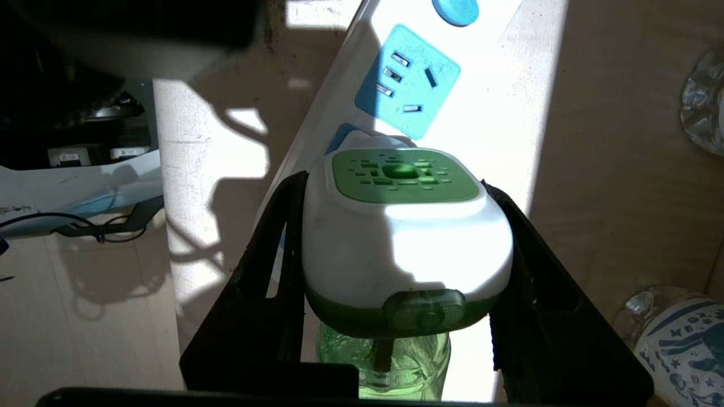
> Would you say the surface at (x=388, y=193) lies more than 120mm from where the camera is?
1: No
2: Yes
1
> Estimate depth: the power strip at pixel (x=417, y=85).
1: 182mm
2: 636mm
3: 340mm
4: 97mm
1
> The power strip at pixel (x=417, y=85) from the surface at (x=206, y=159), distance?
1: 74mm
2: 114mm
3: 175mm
2
